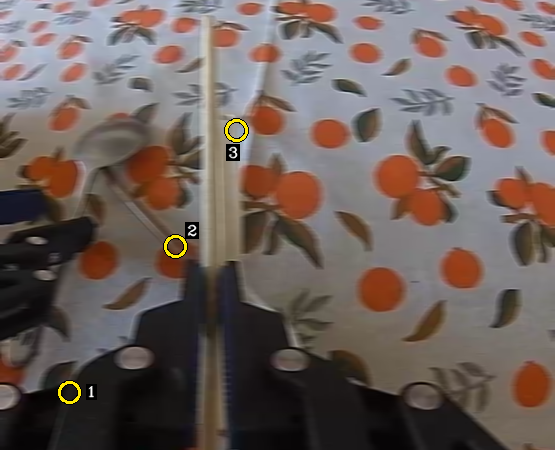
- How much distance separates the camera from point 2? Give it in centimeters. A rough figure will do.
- Point 2 sits about 21 cm away.
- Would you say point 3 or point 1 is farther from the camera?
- Point 3 is further away.
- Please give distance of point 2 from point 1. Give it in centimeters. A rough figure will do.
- Somewhere around 14 cm.
